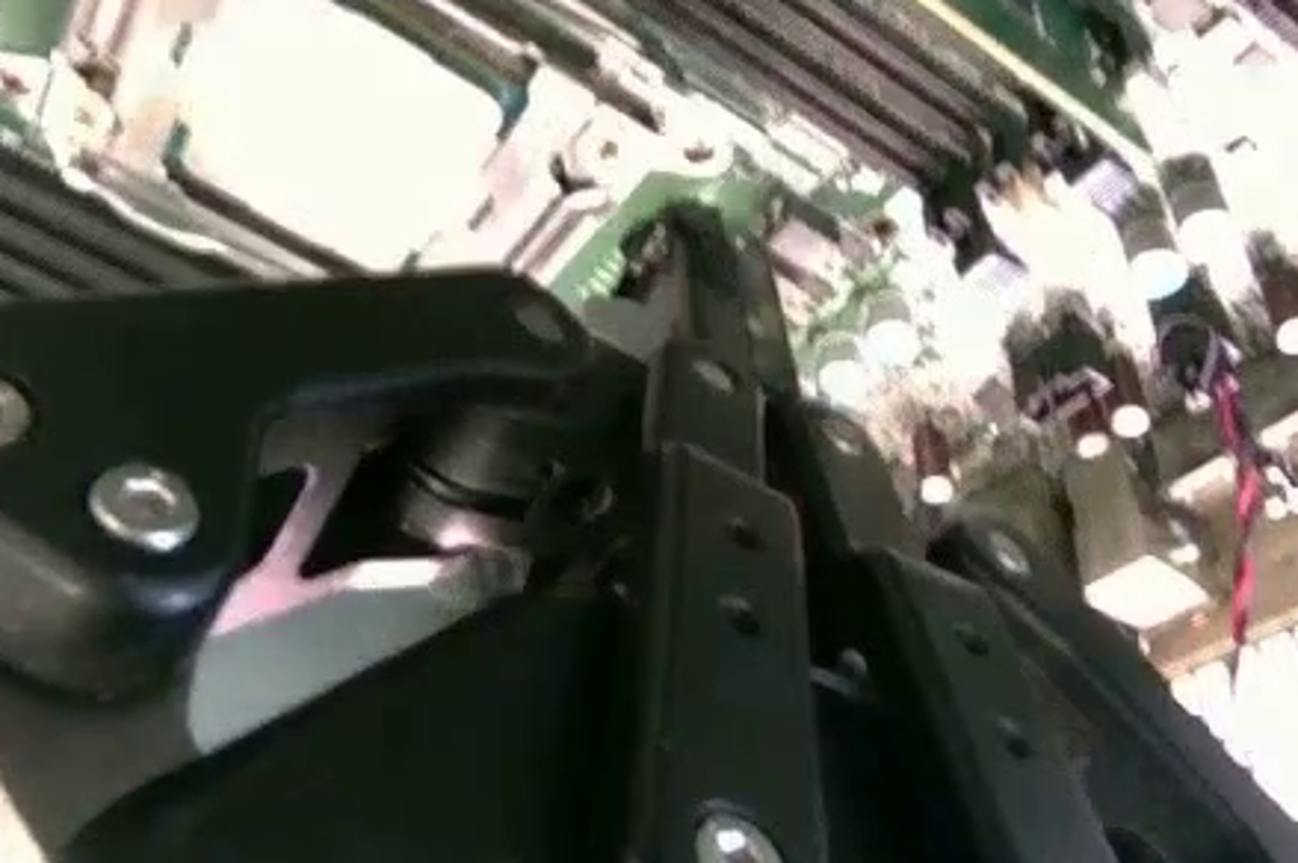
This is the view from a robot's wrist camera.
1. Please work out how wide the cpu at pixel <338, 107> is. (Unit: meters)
0.047
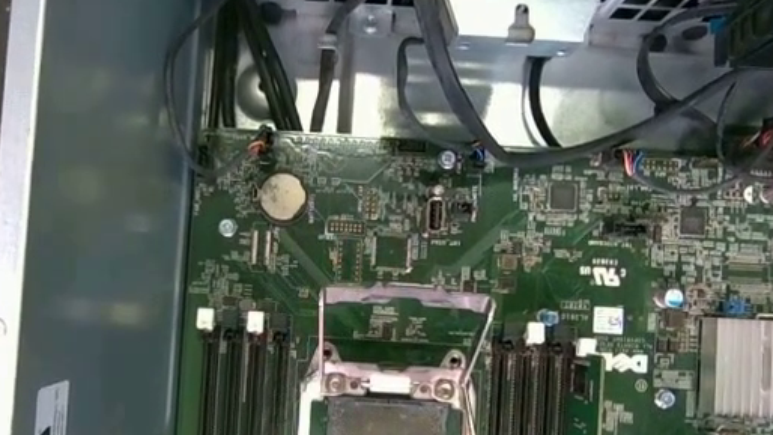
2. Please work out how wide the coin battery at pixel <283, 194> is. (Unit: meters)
0.020
